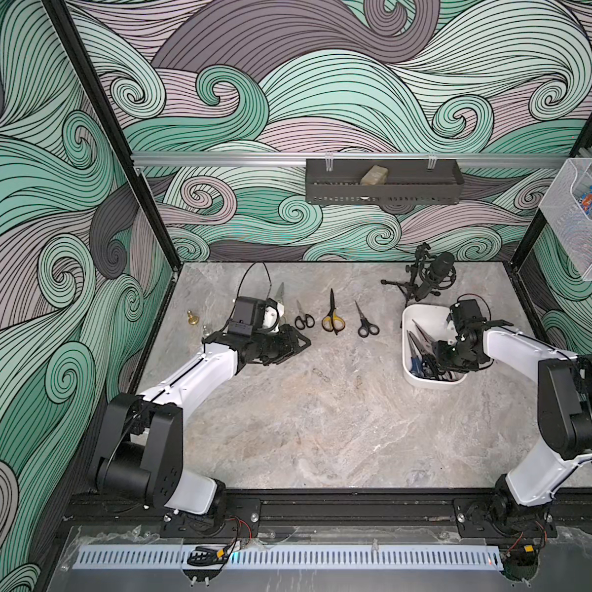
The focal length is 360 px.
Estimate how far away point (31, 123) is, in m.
0.68
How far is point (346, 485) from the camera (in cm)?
79.6
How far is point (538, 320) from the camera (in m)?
1.14
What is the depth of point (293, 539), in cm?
72.9
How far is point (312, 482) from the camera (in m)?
0.80
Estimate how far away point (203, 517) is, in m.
0.63
